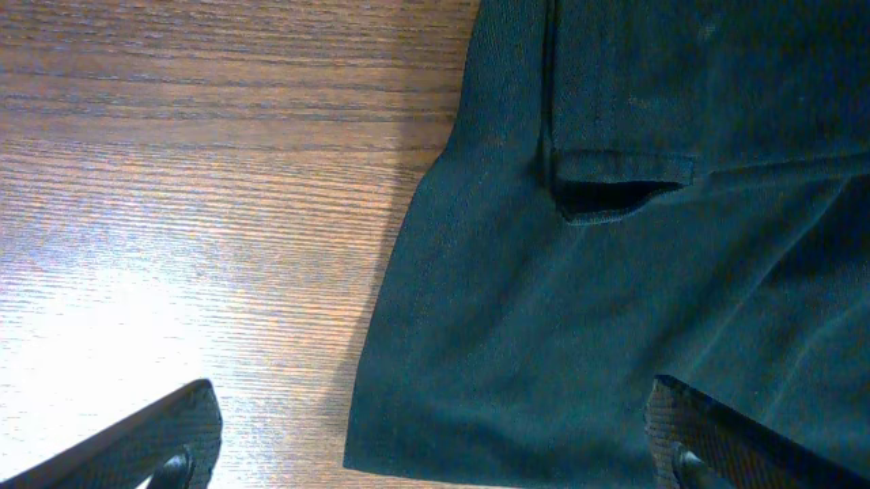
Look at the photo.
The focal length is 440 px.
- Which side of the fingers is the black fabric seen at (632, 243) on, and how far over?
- Around 7.5 cm to the right.
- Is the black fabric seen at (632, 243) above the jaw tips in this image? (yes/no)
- Yes.
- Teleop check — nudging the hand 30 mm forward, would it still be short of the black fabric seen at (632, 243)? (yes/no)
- Yes
